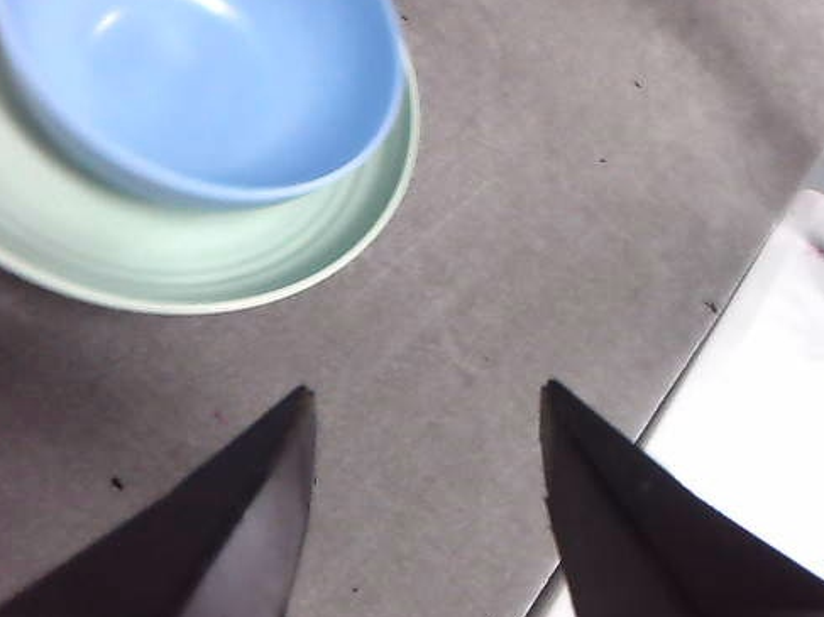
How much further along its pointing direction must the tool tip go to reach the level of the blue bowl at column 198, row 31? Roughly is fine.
9 in
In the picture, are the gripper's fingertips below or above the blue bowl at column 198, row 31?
below
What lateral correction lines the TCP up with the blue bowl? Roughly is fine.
left by 4 in
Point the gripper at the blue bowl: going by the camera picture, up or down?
up
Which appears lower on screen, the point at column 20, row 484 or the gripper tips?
the point at column 20, row 484
